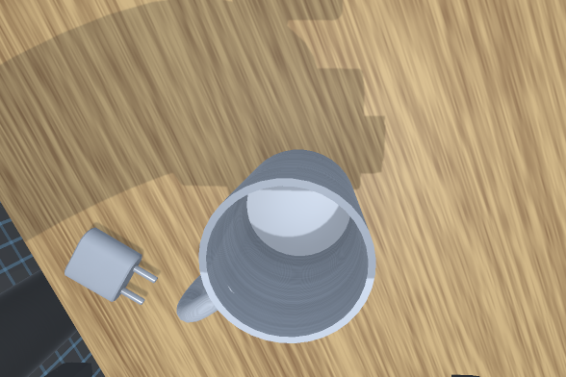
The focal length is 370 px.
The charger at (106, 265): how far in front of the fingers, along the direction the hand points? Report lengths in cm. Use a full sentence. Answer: Measured along the approach axis, the fingertips are short of the charger at (106, 265) by 13.1 centimetres.
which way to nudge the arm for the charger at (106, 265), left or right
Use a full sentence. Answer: To line up with the charger at (106, 265), the gripper must shift left.
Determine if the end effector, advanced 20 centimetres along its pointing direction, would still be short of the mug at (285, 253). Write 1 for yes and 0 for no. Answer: 0
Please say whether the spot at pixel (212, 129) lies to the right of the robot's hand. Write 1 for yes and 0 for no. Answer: 0
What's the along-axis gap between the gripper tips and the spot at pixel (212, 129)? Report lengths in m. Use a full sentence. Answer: To be level with the spot at pixel (212, 129), the gripper must still advance 0.146 metres.
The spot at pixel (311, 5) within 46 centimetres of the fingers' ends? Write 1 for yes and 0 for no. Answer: 1
